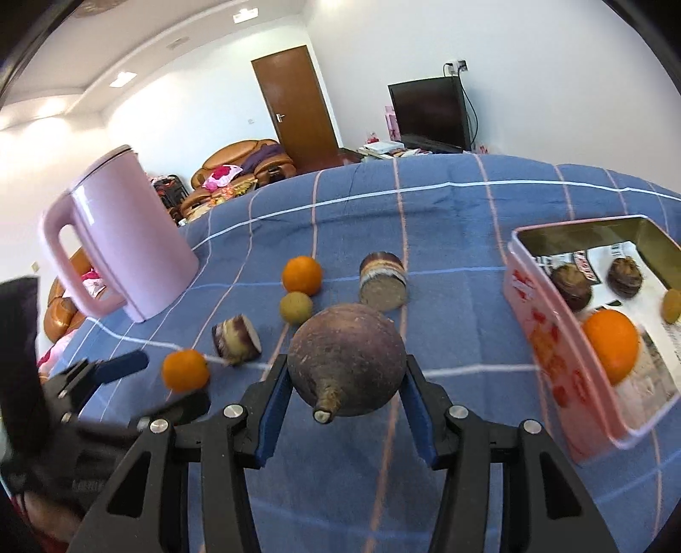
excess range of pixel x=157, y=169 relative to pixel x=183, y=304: 276 centimeters
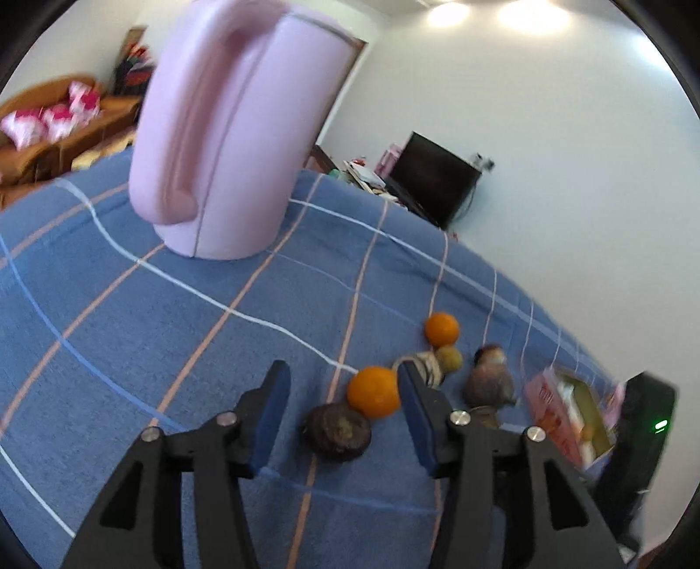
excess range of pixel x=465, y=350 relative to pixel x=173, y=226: 10 centimeters
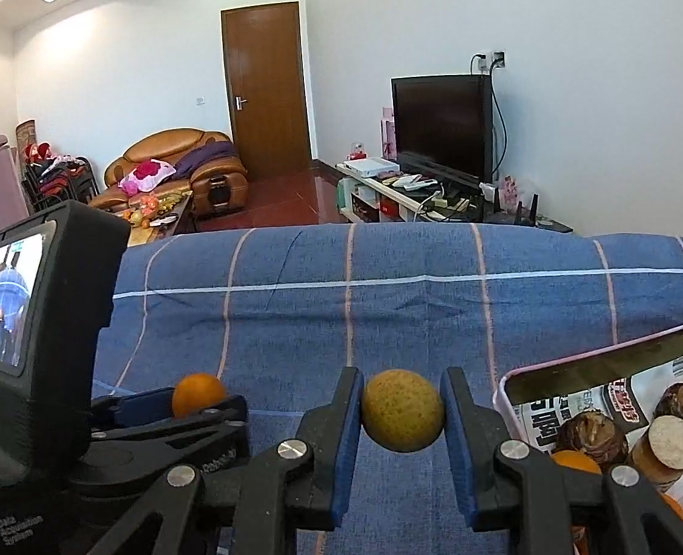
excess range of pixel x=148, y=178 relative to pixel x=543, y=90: 182 centimeters
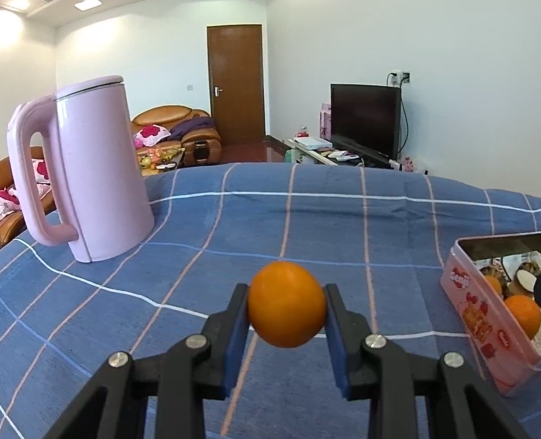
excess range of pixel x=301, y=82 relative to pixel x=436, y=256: 252 centimeters
